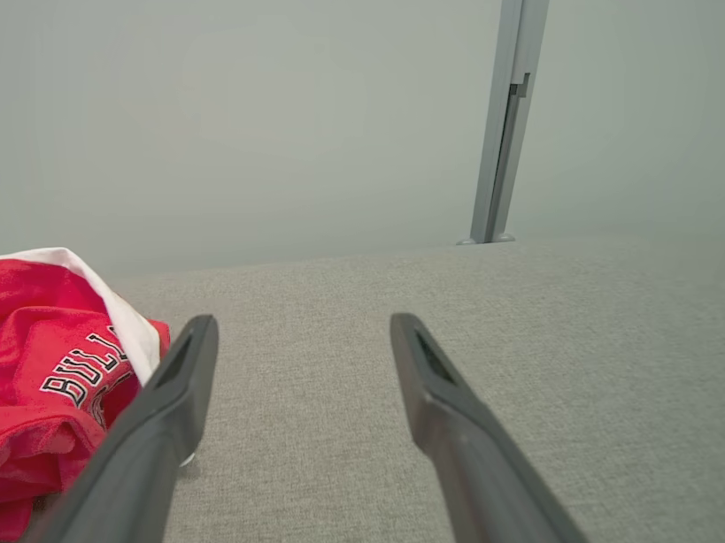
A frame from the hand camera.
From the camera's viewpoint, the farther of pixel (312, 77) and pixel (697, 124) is pixel (697, 124).
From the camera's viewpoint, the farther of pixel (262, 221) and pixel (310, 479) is pixel (262, 221).
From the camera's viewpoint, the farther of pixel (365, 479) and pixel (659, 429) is pixel (659, 429).
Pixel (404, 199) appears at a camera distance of 745 millimeters.
